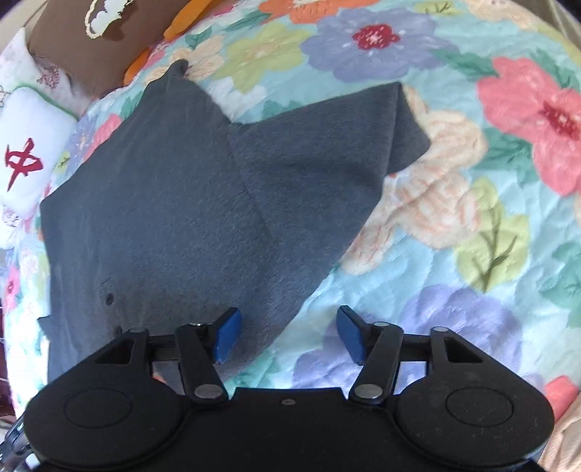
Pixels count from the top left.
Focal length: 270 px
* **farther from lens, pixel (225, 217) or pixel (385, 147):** pixel (225, 217)
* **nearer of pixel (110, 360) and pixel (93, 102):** pixel (110, 360)
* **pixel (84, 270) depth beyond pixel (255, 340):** 4.4in
